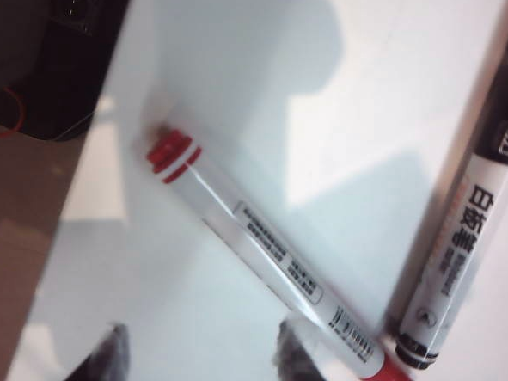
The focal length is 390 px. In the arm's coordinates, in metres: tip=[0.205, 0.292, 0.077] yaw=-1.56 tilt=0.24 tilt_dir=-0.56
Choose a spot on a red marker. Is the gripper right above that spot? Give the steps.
Red marker: pixel (254, 243)
Spot straight below the gripper: (201, 230)
Gap right in the image ≈ 0.016 m
Gap up in the image ≈ 0.004 m
Image right, in the arm's axes = (cos(yaw), sin(yaw)) = (cos(-1.56), sin(-1.56)) = (0.011, -1.000)
Image up, in the arm's axes = (-sin(yaw), cos(yaw)) = (1.000, 0.011)
Move = gap right * image right + gap up * image up = 0.016 * (0.011, -1.000) + 0.004 * (1.000, 0.011) = (0.004, -0.016) m
Goal = tip + move = (0.205, 0.292) + (0.004, -0.016) = (0.209, 0.276) m
Distance to move = sqrt(0.004^2 + (-0.016)^2) = 0.016 m
Lined up (within 0.02 m)? 0.016 < 0.02, so yes
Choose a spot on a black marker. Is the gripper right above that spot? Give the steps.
Black marker: pixel (460, 253)
Spot straight below the gripper: (201, 230)
Gap right in the image ≈ 0.087 m
Gap up in the image ≈ -0.002 m
Image right, in the arm's axes = (cos(yaw), sin(yaw)) = (cos(-1.56), sin(-1.56)) = (0.011, -1.000)
Image up, in the arm's axes = (-sin(yaw), cos(yaw)) = (1.000, 0.011)
Move = gap right * image right + gap up * image up = 0.087 * (0.011, -1.000) + (-0.002) * (1.000, 0.011) = (-0.001, -0.087) m
Goal = tip + move = (0.205, 0.292) + (-0.001, -0.087) = (0.204, 0.205) m
Distance to move = sqrt((-0.001)^2 + (-0.087)^2) = 0.087 m
Lined up (within 0.02 m)? 0.087 >= 0.02, so no
